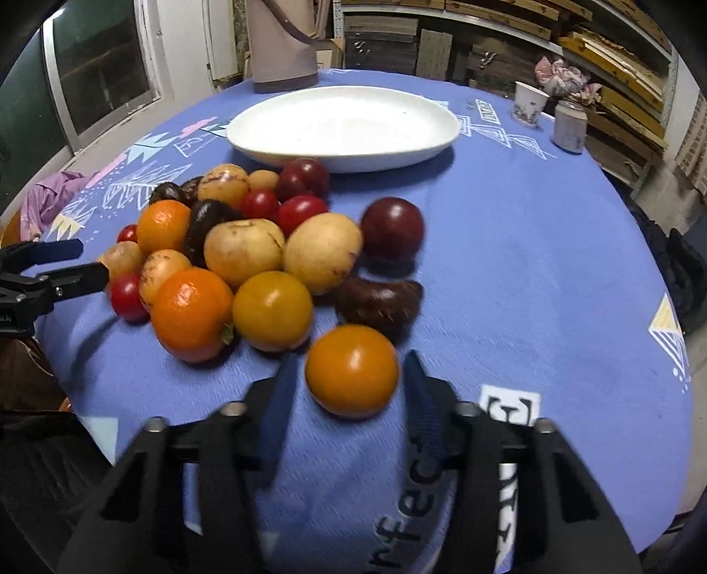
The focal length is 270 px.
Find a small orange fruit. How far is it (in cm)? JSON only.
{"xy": [352, 371], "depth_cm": 9.4}
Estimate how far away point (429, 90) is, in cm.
46.1
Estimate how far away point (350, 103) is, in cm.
32.8
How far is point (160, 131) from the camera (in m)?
0.371
